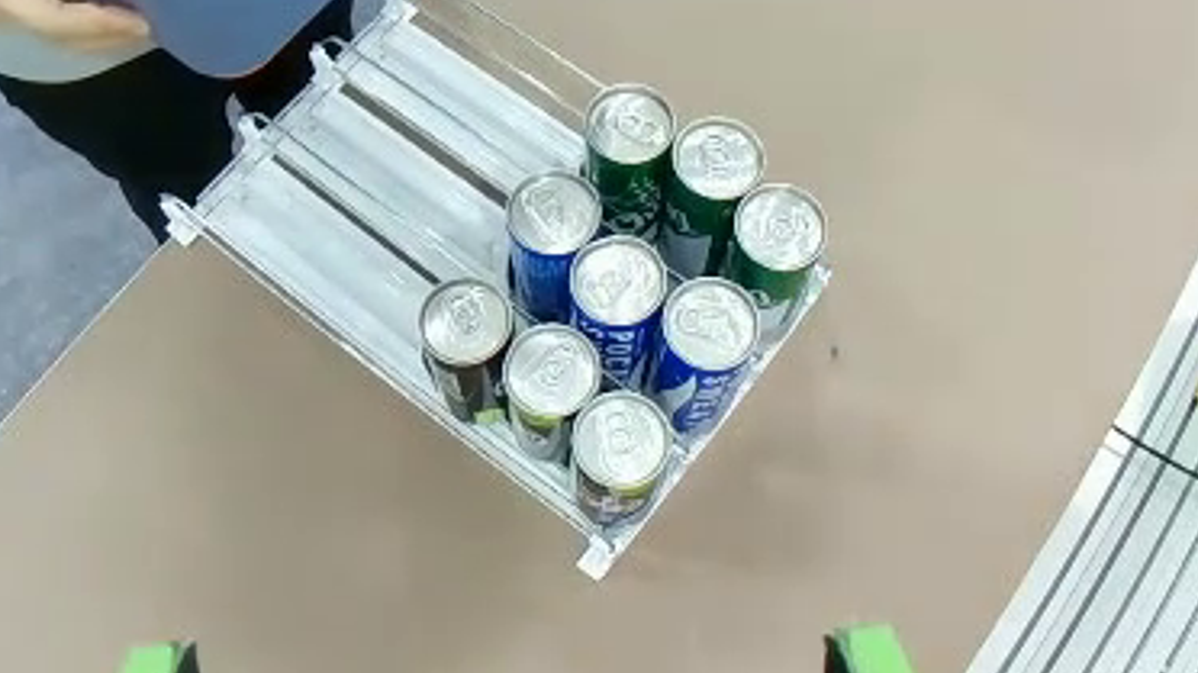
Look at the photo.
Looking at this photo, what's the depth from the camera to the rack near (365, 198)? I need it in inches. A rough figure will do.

roughly 31in

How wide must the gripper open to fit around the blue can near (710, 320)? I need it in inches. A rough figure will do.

roughly 2in

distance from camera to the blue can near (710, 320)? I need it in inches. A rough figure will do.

roughly 24in

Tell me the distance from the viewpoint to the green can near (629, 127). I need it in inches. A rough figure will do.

roughly 25in

